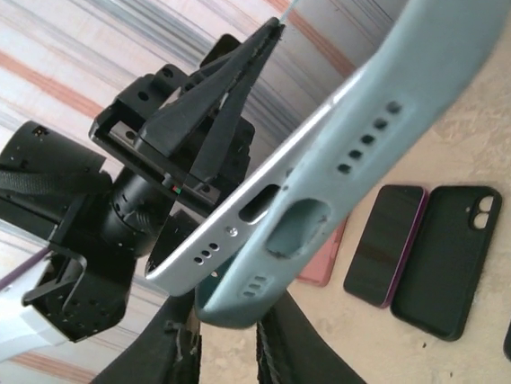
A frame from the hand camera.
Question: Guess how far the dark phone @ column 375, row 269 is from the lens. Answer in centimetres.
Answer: 41.0cm

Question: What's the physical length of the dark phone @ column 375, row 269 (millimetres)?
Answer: 144mm

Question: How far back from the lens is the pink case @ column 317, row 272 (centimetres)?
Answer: 49.8cm

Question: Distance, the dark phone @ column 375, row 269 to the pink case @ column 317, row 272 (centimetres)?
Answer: 10.4cm

